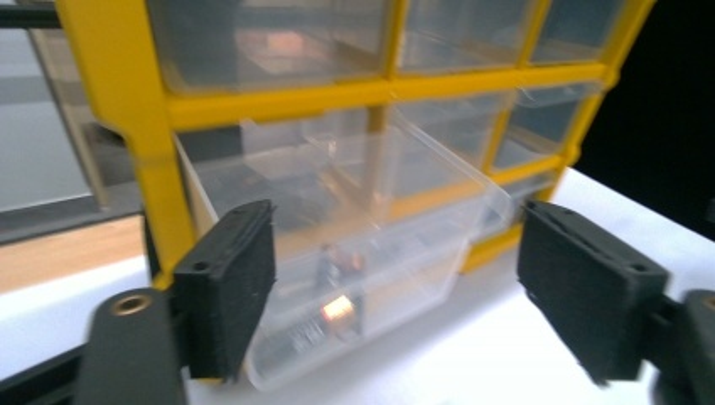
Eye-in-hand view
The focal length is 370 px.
**Question:** Determine whether the spot at (193, 194) or the spot at (260, 260) is closer to the camera.
**Answer:** the spot at (260, 260)

**Question:** Judge whether the spot at (410, 37) lies more than 10 centimeters away from the camera.
**Answer:** yes

**Question:** Give me the range from the camera to the spot at (69, 240). (in cm)
**Answer:** 39.0 centimeters

**Question:** The spot at (429, 86) — depth? (in cm)
**Answer:** 22.4 centimeters

**Question:** What's the distance to the spot at (392, 172) from the camera position? (in cm)
**Answer:** 22.1 centimeters

